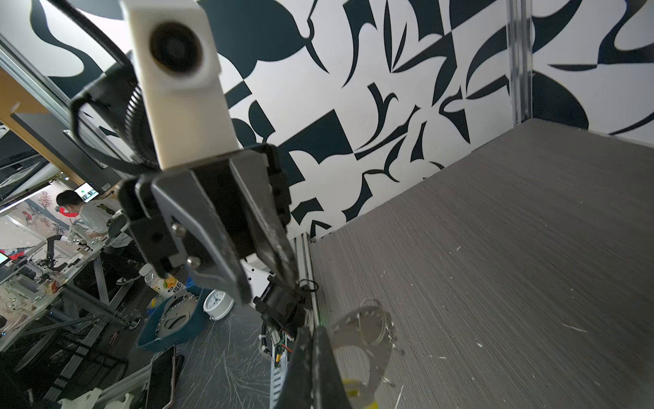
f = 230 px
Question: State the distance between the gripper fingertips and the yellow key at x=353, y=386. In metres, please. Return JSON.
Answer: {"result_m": 0.036}

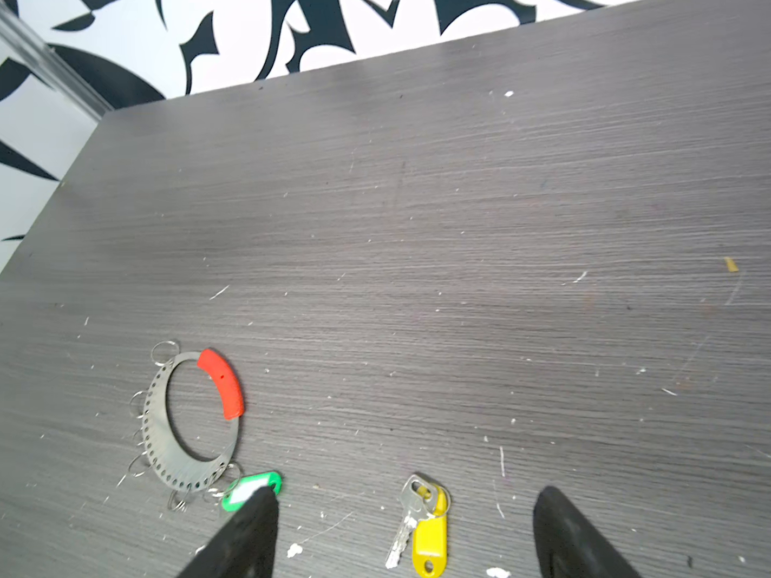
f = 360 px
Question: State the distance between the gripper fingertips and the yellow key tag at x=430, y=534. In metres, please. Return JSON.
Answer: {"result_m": 0.160}

